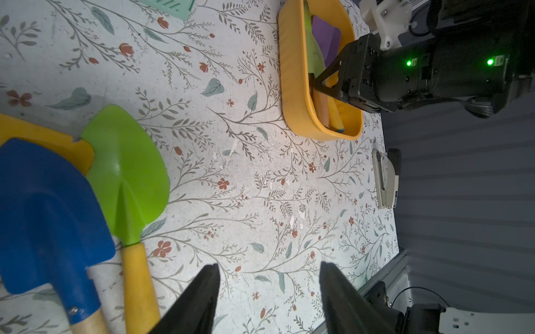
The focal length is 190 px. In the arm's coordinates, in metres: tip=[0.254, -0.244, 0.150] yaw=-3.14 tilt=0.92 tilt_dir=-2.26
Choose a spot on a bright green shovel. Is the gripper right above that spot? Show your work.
Bright green shovel: pixel (127, 173)
Going straight down, the gripper lands at: (184, 239)
Error right in the image ≈ -0.055 m
Error up in the image ≈ 0.058 m
Image right, in the arm's axes = (cos(yaw), sin(yaw)) = (cos(-3.14), sin(-3.14)) = (-1.000, -0.002)
Image up, in the arm's axes = (-sin(yaw), cos(yaw)) = (0.002, -1.000)
Move = error right * image right + error up * image up = -0.055 * (-1.000, -0.002) + 0.058 * (0.002, -1.000) = (0.055, -0.058) m
Goal = tip + move = (0.254, -0.244) + (0.055, -0.058) = (0.309, -0.302) m
Distance to move = sqrt(0.055^2 + (-0.058)^2) = 0.080 m
Lined up (within 0.02 m)? 0.080 >= 0.02, so no
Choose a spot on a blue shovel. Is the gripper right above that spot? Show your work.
Blue shovel: pixel (49, 213)
Going straight down, the gripper lands at: (184, 239)
Error right in the image ≈ -0.096 m
Error up in the image ≈ 0.027 m
Image right, in the arm's axes = (cos(yaw), sin(yaw)) = (cos(-3.14), sin(-3.14)) = (-1.000, -0.002)
Image up, in the arm's axes = (-sin(yaw), cos(yaw)) = (0.002, -1.000)
Move = error right * image right + error up * image up = -0.096 * (-1.000, -0.002) + 0.027 * (0.002, -1.000) = (0.096, -0.027) m
Goal = tip + move = (0.254, -0.244) + (0.096, -0.027) = (0.350, -0.271) m
Distance to move = sqrt(0.096^2 + (-0.027)^2) = 0.100 m
Lined up (within 0.02 m)? 0.100 >= 0.02, so no
